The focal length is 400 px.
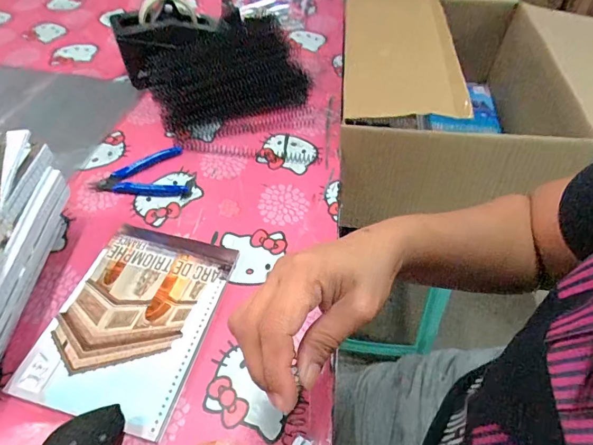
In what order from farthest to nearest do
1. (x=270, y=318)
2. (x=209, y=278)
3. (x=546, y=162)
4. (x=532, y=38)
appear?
(x=532, y=38), (x=546, y=162), (x=209, y=278), (x=270, y=318)

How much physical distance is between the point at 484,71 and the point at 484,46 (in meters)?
0.08

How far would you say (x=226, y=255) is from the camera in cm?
44.8

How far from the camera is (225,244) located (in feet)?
1.53

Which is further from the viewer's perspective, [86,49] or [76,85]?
[86,49]

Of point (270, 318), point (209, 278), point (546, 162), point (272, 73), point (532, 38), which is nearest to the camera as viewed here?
point (270, 318)

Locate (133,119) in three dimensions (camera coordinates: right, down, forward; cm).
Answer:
(-24.9, -15.8, 61.4)

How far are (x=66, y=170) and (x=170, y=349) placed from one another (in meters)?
0.31

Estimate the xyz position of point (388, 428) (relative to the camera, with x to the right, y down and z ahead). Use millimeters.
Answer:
(100, 224, 437)

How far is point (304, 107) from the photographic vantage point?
2.057ft

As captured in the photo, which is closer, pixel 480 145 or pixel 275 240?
pixel 275 240

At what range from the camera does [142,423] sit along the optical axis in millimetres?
337

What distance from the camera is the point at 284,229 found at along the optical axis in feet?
1.57

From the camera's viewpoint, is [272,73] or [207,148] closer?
[207,148]

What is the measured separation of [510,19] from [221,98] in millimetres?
591

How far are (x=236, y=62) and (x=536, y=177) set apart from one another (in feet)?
1.55

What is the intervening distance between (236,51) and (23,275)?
18.20 inches

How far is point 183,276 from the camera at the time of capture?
0.43m

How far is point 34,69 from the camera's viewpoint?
69.5 centimetres

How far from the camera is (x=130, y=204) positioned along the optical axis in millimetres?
502

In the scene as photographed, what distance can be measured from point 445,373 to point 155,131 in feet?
1.66

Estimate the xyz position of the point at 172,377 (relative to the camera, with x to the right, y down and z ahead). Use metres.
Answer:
(-0.112, 0.139, 0.361)

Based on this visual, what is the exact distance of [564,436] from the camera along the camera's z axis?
0.20 meters
